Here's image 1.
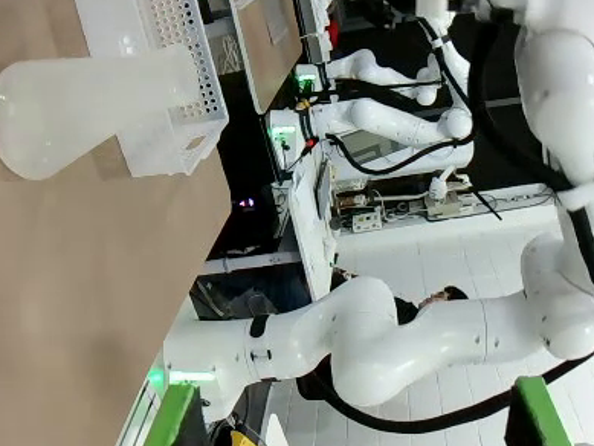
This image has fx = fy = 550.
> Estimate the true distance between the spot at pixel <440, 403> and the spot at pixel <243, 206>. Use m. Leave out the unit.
1.57
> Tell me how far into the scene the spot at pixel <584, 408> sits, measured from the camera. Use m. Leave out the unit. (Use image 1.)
2.63
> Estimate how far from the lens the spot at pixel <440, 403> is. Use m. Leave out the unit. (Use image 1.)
2.98
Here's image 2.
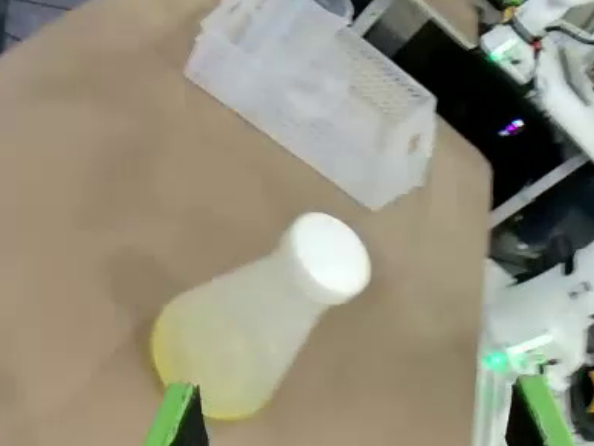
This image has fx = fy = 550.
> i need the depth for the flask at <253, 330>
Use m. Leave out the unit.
0.32
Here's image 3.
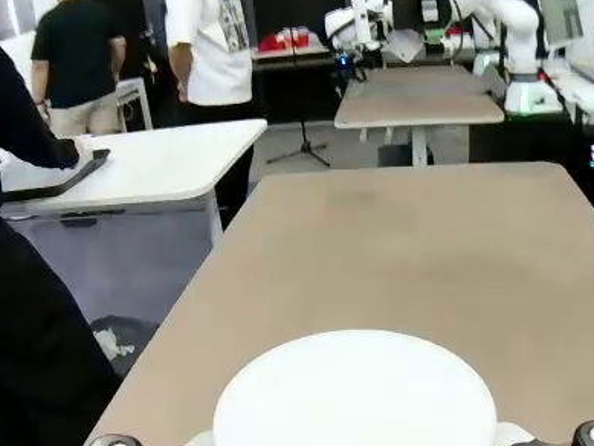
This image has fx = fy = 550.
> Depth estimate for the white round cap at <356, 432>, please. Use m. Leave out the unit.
0.09
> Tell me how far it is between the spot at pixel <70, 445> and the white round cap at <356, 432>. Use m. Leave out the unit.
1.16
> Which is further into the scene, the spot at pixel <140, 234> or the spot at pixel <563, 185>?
spot at pixel <140, 234>
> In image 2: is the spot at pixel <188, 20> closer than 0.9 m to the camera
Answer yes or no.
yes
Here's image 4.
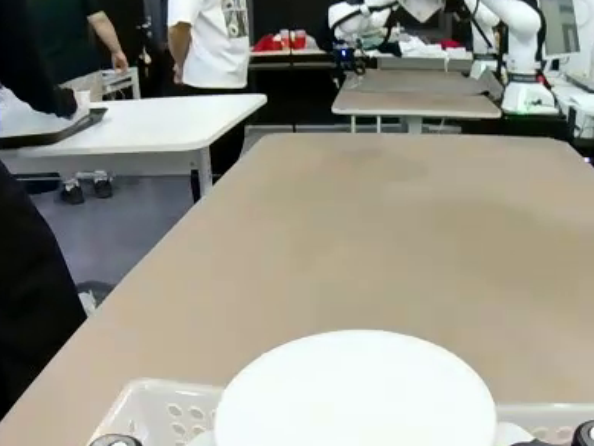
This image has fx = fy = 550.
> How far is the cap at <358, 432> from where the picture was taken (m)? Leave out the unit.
0.09
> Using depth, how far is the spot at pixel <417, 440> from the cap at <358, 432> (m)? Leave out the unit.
0.01
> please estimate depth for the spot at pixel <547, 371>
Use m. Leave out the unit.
0.36
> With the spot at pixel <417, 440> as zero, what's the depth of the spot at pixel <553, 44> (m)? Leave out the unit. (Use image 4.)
2.45
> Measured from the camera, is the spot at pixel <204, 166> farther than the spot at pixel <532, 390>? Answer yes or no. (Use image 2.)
yes
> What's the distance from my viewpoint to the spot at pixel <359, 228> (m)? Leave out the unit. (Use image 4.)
0.62
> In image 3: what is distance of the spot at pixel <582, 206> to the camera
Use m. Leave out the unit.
0.80
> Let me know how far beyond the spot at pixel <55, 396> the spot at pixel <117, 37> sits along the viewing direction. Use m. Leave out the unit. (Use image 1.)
0.12
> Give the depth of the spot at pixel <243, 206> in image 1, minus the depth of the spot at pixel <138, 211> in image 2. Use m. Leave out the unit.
2.45
